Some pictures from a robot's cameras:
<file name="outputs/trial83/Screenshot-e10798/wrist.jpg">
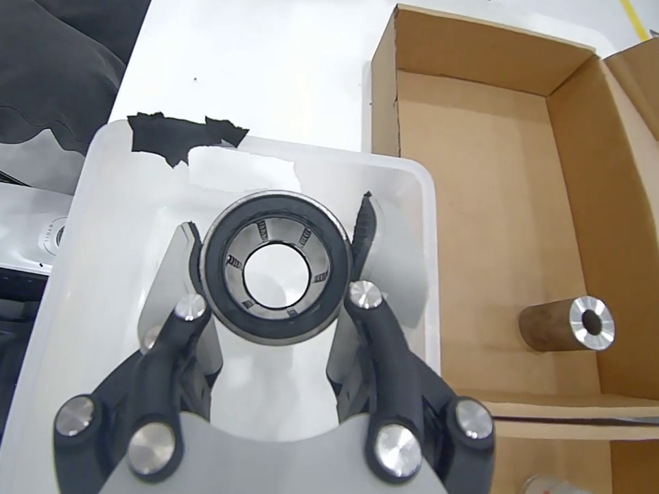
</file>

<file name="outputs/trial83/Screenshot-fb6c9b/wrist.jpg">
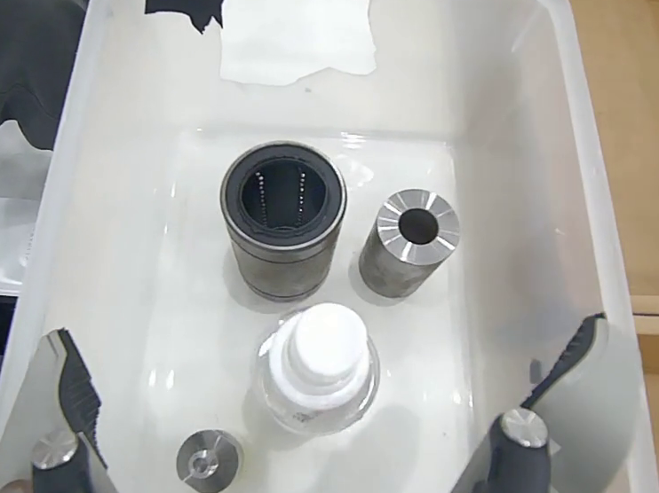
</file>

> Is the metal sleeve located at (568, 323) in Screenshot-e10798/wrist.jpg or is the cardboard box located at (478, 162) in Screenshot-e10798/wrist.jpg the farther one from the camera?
cardboard box
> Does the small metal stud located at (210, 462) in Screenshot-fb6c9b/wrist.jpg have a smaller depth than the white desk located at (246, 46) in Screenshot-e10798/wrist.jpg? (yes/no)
yes
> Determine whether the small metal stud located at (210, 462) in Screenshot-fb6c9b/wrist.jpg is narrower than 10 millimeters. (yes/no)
no
